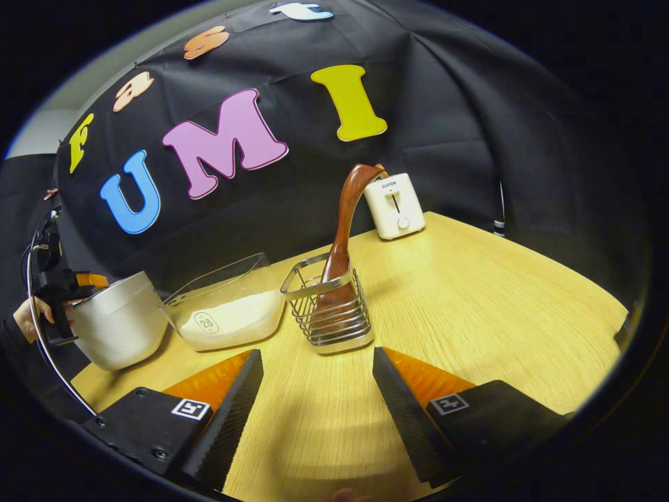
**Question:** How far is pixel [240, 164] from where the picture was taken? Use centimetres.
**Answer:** 58.8 cm.

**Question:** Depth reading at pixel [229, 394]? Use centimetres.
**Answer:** 7.8 cm.

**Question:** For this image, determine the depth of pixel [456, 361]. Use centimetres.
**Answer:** 16.2 cm.

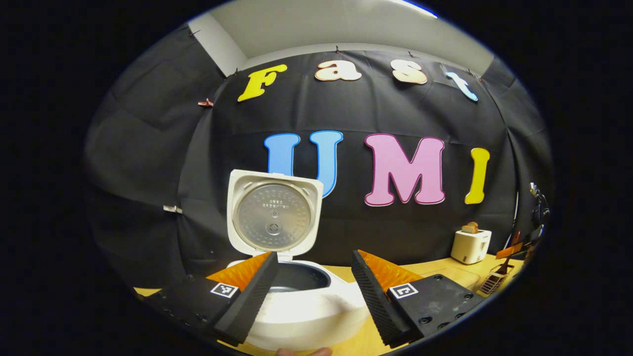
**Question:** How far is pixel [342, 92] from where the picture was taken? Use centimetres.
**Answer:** 61.4 cm.

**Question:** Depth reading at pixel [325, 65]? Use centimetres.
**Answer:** 66.2 cm.

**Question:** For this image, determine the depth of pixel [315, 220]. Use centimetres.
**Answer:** 40.9 cm.

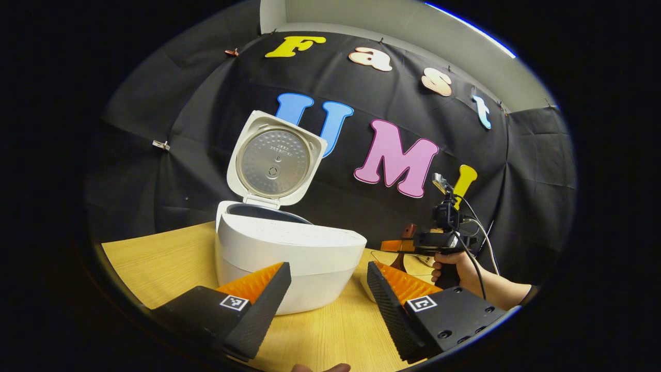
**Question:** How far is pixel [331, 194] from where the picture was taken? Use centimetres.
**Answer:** 69.1 cm.

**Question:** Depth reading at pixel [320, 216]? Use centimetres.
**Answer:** 71.9 cm.

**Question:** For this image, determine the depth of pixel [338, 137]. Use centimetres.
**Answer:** 63.8 cm.

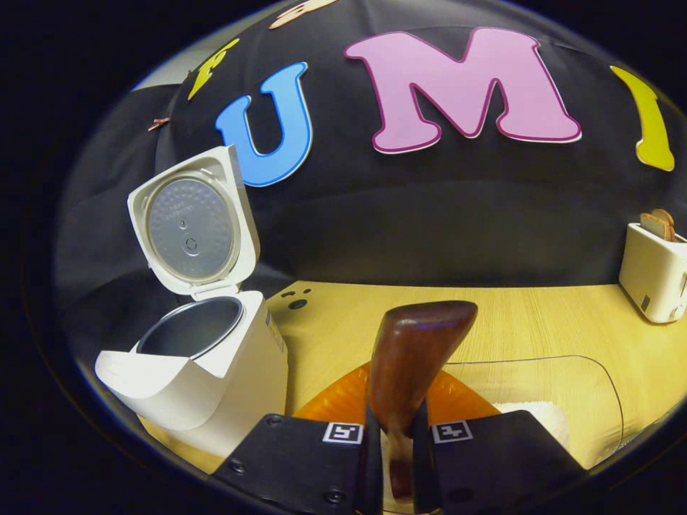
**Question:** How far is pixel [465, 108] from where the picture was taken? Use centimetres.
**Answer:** 25.1 cm.

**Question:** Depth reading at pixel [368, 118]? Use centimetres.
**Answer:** 33.1 cm.

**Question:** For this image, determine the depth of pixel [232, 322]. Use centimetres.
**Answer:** 24.3 cm.

